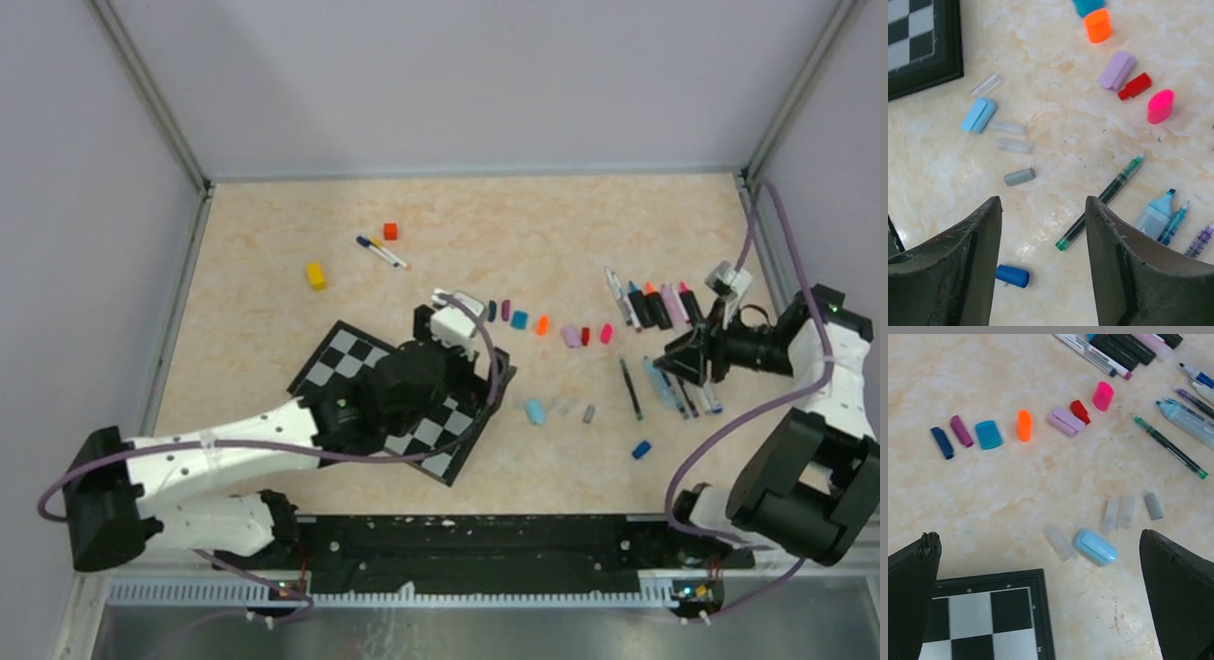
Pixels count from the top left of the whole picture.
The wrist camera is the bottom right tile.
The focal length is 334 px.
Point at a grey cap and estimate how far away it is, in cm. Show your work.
Pixel: (1154, 505)
Opposite edges: (1148, 493), (1158, 519)
Size in pixels = sqrt((1158 - 1148)**2 + (519 - 493)**2) = 28 px
Physical size ~ 3.3 cm
Distance = focal length * physical size / size in pixels = 334 * 3.3 / 28 = 39.4 cm
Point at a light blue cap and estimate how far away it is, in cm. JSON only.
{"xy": [1095, 546], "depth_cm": 34.7}
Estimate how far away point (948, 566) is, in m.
0.340
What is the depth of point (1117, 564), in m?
0.359
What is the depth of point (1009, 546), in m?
0.355
